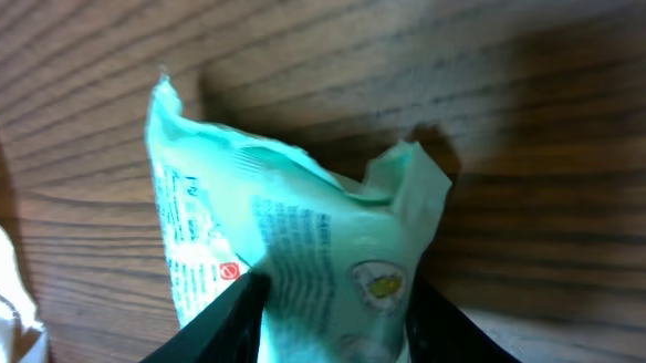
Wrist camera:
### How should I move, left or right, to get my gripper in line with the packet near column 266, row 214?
Left.

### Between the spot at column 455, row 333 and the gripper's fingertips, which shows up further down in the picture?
The spot at column 455, row 333.

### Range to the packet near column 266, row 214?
3.3 in.

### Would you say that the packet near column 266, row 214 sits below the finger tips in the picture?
No.

